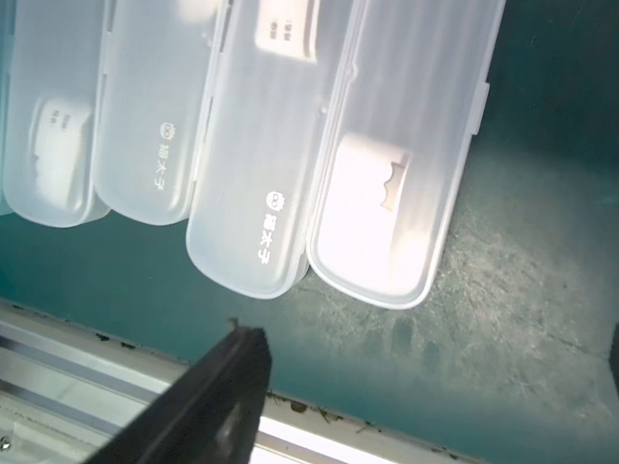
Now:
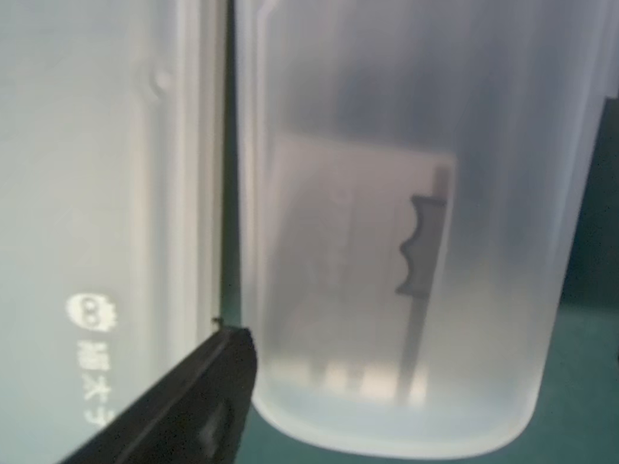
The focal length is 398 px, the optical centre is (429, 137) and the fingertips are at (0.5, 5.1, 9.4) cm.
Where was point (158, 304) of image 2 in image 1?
[301, 199]
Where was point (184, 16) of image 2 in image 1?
[335, 86]
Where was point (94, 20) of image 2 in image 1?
[305, 88]
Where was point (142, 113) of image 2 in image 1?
[314, 120]
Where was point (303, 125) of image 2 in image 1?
[356, 128]
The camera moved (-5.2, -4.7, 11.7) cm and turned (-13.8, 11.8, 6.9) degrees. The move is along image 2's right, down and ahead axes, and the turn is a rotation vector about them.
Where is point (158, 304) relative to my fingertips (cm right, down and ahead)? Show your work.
Same point in image 1: (301, 199)
Lens distortion: small
With the camera's turn undone = (301, 199) rotated by (13.8, -11.8, -6.9) degrees = (209, 125)
Parallax in y = 125 − 304 = -179 px
Pixels from centre = 125 − 137 = -12 px
Depth = (focal length × move down − pixels from centre × move ahead) / parallax = (398 × (-4.7) − (-12) × 11.7) / (-179) = (-1870.6 − (-140.4)) / (-179) = -1730.2 / (-179) = 9.7 cm
Right of the camera ≈ -6.6 cm
Down from the camera ≈ 3.8 cm
From the fingertips = (right, down, depth) − fingertips = (-6.6, 3.8, 9.7) − (0.5, 5.1, 9.4) = (-7.1, -1.3, 0.3) cm
Between the fingers? no
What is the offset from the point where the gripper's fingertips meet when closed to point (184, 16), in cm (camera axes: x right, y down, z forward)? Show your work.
Same point in image 1: (335, 86)
Lens distortion: small, but non-square pixels can throw off triangulation
Estimated depth ≈ 8.4 cm
Right of the camera ≈ -5.2 cm
Down from the camera ≈ -2.4 cm
From the fingertips = (right, down, depth) − fingertips = (-5.2, -2.4, 8.4) − (0.5, 5.1, 9.4) = (-5.7, -7.5, -1.0) cm
Between the fingers? no
